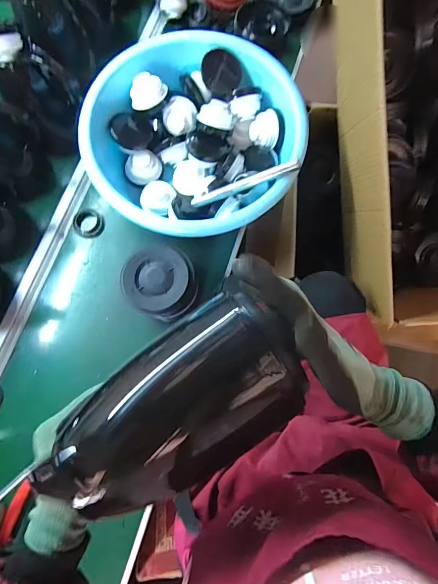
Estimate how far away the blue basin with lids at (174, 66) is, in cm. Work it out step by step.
Opposite edges: (78, 134), (308, 134)
Real size ≈ 44.0 cm
Size in pixels = 308 - 78 = 230 px
Focal length ≈ 350 px
Distance = focal length · real size / size in pixels = 350 · 44.0 / 230 = 67.0 cm
